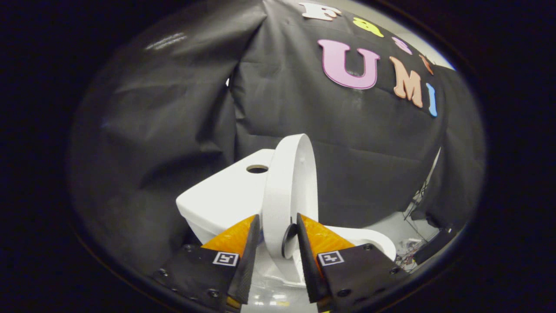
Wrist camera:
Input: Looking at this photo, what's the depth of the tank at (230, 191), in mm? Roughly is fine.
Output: 189mm
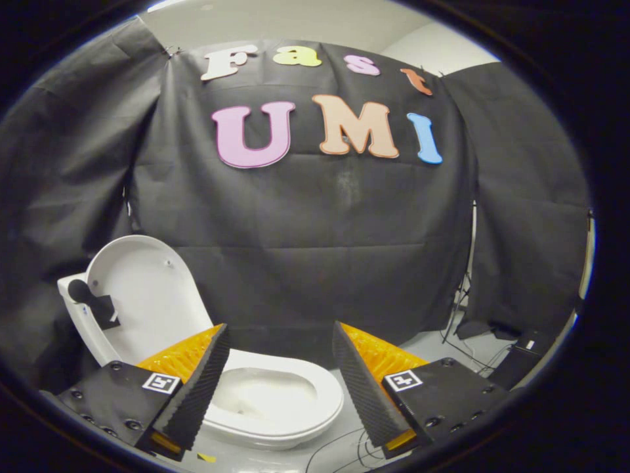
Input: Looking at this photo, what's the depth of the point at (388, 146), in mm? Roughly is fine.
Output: 745mm
